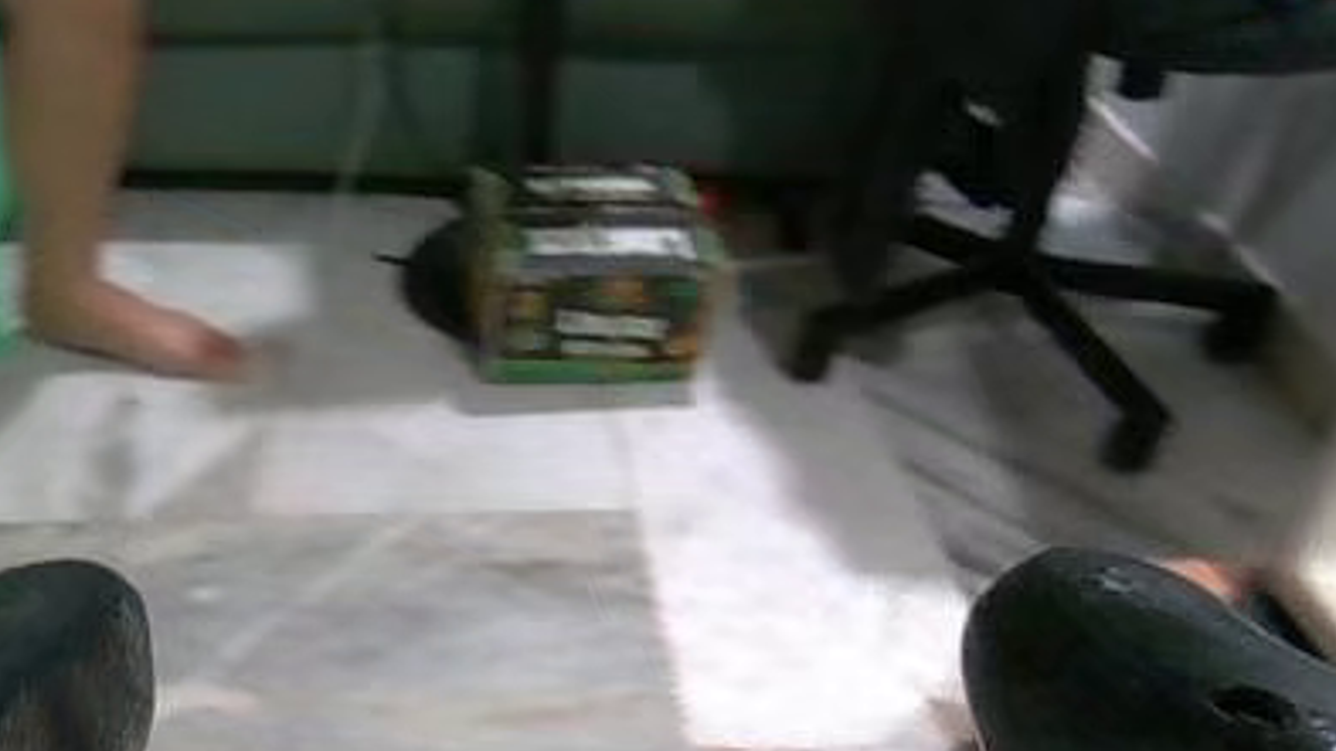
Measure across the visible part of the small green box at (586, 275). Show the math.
Actual size ≈ 24.2 cm
Edges: (474, 275), (725, 275)
Size in pixels = 725 - 474 = 251 px
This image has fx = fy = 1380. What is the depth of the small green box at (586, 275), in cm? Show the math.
Depth = focal length × actual size / size in pixels = 1380 × 24.2 / 251 = 133.1 cm
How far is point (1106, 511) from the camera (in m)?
1.293
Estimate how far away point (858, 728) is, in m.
1.068
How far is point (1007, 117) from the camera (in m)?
1.087
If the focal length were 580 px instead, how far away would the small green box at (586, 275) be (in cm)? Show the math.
Depth = focal length × actual size / size in pixels = 580 × 24.2 / 251 = 55.9 cm
